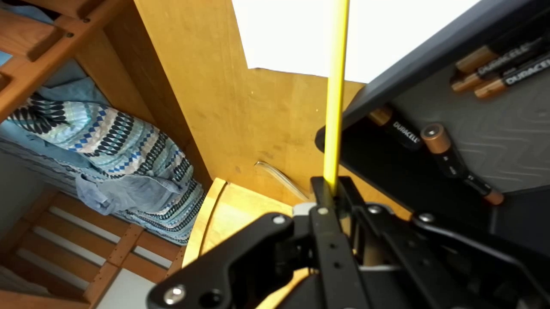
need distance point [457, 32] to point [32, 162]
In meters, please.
My estimate is 2.836 m.
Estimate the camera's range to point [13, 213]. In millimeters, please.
The camera is 2702 mm from point [13, 213].
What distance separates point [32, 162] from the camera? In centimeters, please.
The depth is 227.7 cm.
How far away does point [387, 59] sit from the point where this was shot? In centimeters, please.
Around 19.3 cm.
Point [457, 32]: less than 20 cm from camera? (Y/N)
Y.
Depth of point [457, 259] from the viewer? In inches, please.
About 4.4 in.
